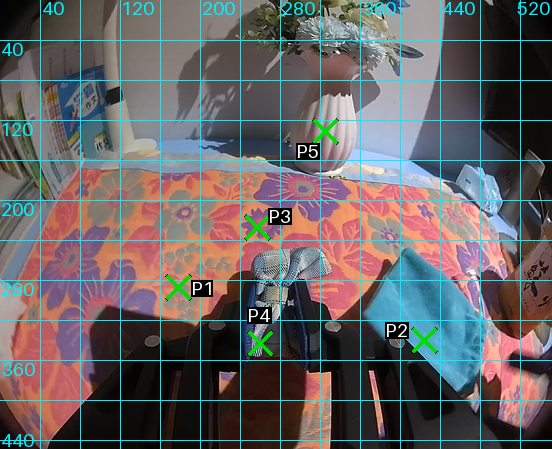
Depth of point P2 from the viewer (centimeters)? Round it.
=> 12
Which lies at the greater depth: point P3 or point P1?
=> point P3
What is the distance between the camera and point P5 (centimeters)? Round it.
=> 23
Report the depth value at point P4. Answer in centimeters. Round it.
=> 10
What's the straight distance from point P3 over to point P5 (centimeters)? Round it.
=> 14
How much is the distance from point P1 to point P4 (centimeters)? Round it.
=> 9
